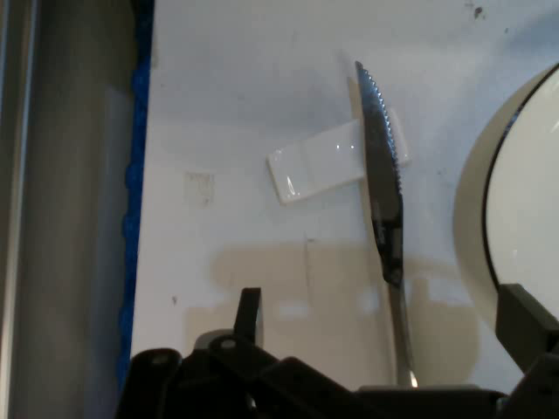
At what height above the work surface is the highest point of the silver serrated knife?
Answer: 0.018 m
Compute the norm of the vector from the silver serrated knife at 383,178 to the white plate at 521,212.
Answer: 0.070 m
